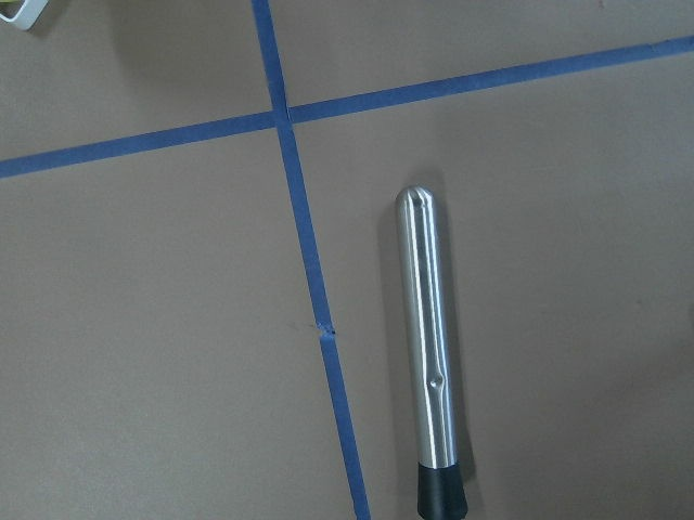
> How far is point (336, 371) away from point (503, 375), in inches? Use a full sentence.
Measured point to point, point (336, 371) and point (503, 375) are 4.3 in apart.
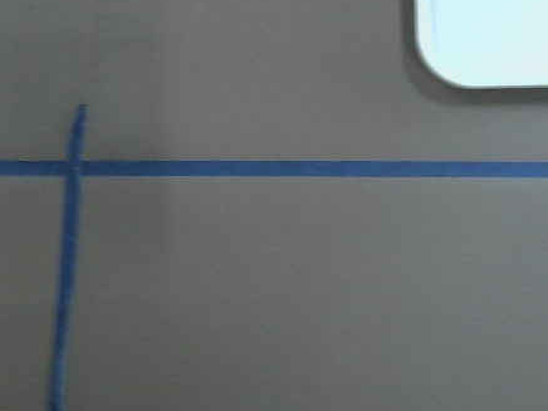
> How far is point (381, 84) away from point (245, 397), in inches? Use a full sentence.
Measured point to point, point (381, 84) and point (245, 397) are 8.0 in apart.
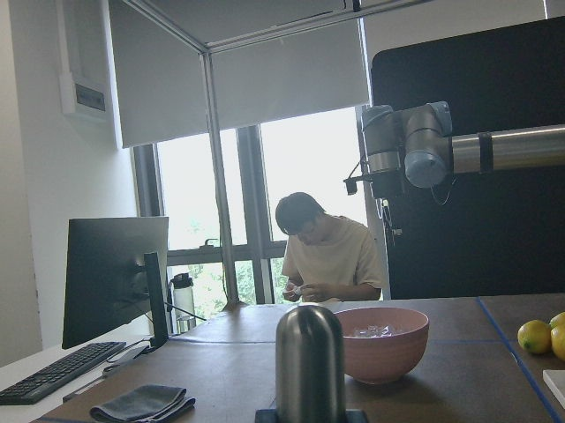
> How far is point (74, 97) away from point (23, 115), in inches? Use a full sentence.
Measured point to point, point (74, 97) and point (23, 115) are 14.5 in apart.
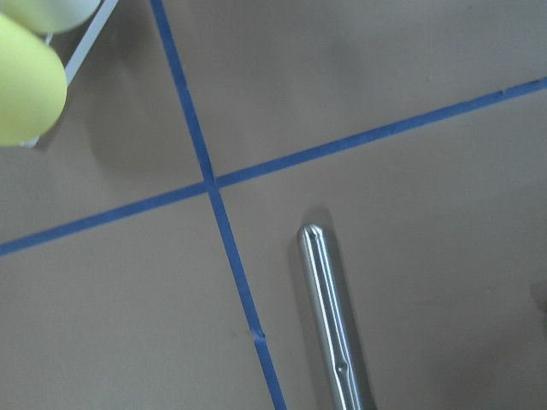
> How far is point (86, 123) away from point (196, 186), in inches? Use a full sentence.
Measured point to point, point (86, 123) and point (196, 186) are 4.2 in apart.
